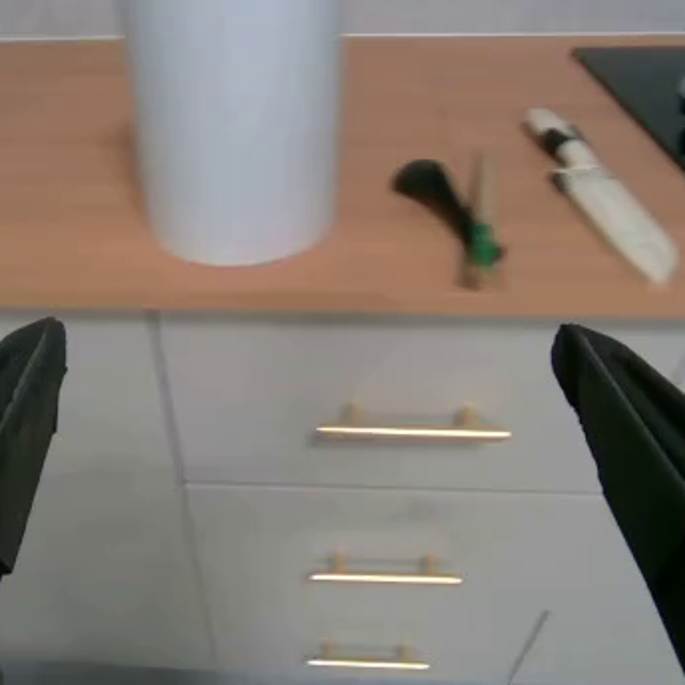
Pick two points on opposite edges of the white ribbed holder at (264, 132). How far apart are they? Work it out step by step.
Actual span ≈ 13.6 cm
Endpoints: (136, 132), (337, 132)
Apparent span = 337 - 136 = 201 px
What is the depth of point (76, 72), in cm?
68.3
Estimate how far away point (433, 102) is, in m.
0.646
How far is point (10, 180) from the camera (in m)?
0.535
